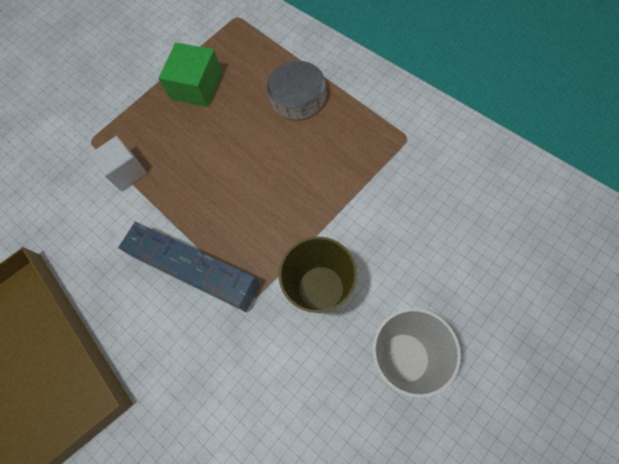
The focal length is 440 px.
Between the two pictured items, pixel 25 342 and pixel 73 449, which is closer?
pixel 73 449

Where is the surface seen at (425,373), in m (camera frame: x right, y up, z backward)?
(0.135, -0.164, -0.511)

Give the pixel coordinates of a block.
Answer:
(117, 163)

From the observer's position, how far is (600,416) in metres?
0.49

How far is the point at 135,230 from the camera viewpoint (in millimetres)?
568

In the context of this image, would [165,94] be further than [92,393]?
Yes

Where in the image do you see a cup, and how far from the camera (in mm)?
(317,274), 569 mm

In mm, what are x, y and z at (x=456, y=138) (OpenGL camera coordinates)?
(209, 133, -625)

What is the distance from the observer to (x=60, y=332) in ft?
1.87

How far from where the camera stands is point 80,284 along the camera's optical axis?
0.59 meters

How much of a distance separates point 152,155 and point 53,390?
339 millimetres

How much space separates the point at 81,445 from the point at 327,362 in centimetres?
30.4

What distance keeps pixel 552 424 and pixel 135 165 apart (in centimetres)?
61.1

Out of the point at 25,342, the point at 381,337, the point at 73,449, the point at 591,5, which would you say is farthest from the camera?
the point at 591,5

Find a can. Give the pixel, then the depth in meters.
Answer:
[296,90], 0.630 meters

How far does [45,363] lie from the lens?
21.96 inches

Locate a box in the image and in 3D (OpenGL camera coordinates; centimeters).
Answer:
(190, 266), at (-14.7, -4.3, -54.5)

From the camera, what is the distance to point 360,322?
1.797 ft

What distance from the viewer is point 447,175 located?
607 mm

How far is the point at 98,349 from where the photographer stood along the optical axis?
560 millimetres

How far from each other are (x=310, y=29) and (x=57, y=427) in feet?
2.18
